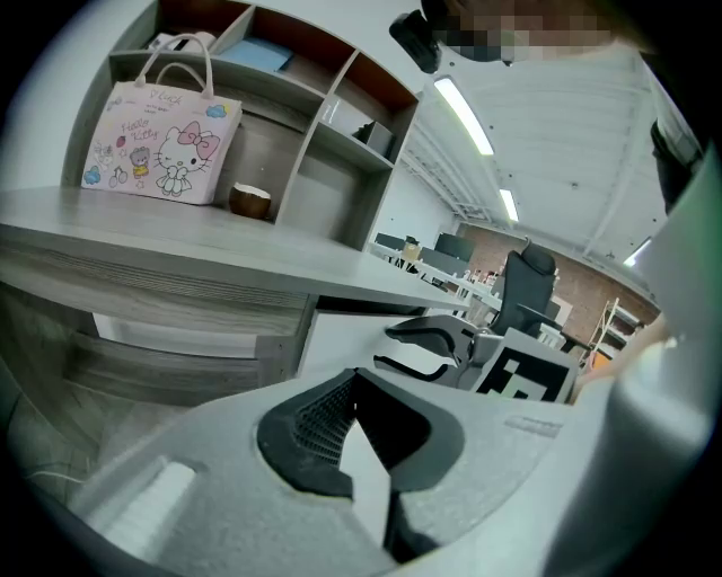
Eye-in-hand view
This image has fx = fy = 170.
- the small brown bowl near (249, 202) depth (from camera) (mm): 322
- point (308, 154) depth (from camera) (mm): 429
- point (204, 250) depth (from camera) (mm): 84
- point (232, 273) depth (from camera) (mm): 84
